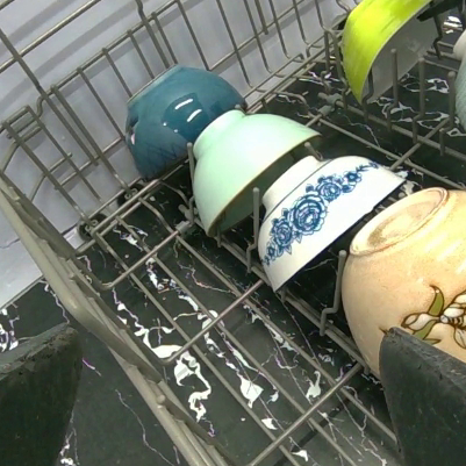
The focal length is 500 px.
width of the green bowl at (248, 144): 9.2 cm.
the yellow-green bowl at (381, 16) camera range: 39.1 cm.
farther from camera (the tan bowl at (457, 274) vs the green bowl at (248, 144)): The green bowl.
